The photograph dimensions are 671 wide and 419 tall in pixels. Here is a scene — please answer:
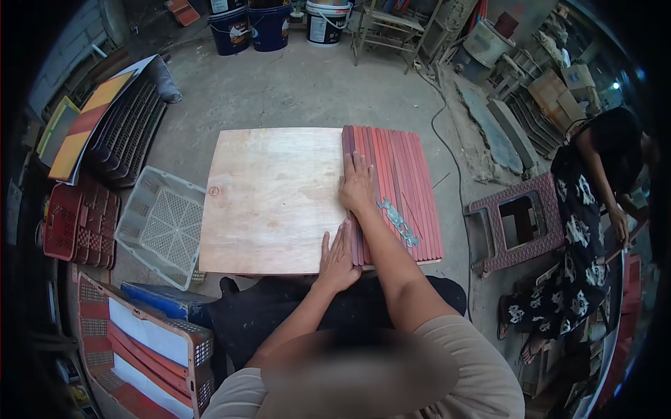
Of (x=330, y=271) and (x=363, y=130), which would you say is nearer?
(x=330, y=271)

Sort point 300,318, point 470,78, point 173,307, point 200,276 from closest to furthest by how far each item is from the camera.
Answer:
point 300,318
point 173,307
point 200,276
point 470,78

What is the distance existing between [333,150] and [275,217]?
0.238 m

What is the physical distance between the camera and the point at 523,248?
23.91 inches

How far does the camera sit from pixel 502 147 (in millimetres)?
1093

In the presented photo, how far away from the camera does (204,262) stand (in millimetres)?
419

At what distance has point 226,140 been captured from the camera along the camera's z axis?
528mm

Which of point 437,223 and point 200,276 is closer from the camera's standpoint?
point 437,223

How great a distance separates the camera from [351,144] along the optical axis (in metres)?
0.540

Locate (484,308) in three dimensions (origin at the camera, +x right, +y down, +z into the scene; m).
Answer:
(0.745, 0.479, 0.831)

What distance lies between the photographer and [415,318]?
0.257 meters

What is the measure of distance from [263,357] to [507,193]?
98.9 centimetres

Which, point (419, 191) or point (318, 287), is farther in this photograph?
point (419, 191)

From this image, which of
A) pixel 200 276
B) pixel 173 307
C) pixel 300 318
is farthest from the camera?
pixel 200 276

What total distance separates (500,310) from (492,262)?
0.362 metres

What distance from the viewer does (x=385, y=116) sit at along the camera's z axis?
41.73 inches

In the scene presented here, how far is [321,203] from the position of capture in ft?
1.690

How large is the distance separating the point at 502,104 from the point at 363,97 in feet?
3.844

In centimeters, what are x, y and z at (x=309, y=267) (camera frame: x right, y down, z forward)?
(-6.4, 11.6, 46.1)

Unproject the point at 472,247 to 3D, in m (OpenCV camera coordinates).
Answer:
(0.658, 0.161, 0.902)

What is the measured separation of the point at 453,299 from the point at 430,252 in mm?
144

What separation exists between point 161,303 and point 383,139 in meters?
0.757

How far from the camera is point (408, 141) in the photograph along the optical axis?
576mm
